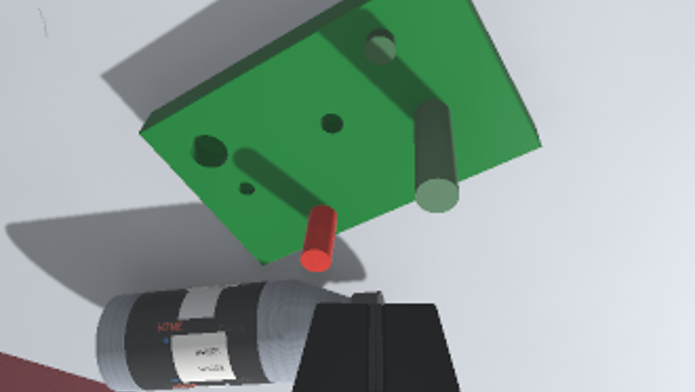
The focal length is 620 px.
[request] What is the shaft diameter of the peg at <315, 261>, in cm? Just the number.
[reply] 1.2
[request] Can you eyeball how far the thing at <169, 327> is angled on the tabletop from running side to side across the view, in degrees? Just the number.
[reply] 11
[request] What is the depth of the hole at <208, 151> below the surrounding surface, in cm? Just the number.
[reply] 1.1
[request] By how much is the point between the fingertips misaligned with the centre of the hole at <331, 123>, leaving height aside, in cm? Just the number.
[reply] 4.9
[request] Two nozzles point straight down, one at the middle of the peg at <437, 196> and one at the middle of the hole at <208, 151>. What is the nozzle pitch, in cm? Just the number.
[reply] 9.1
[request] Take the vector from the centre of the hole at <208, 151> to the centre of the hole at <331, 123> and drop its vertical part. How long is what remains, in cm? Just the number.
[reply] 5.3
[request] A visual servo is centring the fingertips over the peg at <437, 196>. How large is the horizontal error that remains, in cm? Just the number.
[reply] 4.2
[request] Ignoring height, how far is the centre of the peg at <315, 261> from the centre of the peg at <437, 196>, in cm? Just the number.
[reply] 6.7
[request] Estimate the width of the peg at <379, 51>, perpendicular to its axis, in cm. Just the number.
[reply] 1.1
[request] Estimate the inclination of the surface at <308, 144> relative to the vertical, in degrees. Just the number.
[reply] 90
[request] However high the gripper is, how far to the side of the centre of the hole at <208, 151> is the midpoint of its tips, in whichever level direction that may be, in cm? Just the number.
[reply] 9.3
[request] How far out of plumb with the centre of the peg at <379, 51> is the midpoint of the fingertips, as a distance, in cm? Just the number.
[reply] 1.1
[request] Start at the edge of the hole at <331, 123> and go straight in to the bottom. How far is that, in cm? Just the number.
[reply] 0.9
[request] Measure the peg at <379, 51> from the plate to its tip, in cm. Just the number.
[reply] 0.7
